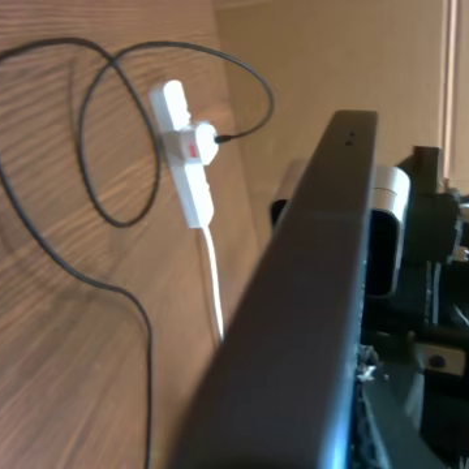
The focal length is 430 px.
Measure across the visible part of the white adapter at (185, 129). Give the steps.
Physical size ≈ 20.7 cm
Endpoints: (170, 80), (213, 214)
Size in the image = √((213 - 170)² + (214 - 80)²) = 141 px
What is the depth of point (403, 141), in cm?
87.7
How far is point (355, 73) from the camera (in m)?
0.824
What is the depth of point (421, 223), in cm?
13.8
